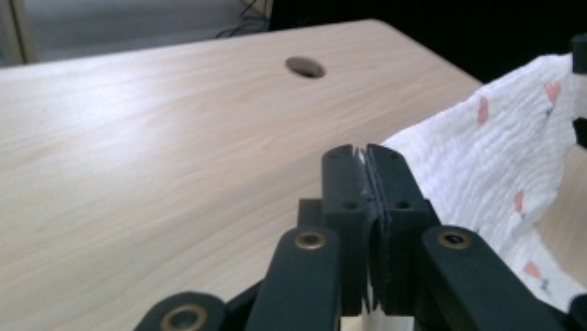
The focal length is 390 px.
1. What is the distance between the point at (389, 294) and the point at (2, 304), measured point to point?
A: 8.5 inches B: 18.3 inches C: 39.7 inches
A: 8.5 inches
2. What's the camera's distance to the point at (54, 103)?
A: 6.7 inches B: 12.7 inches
B: 12.7 inches
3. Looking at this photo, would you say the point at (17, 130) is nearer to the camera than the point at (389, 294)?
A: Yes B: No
B: No
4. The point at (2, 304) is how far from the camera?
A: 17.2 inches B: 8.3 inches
B: 8.3 inches
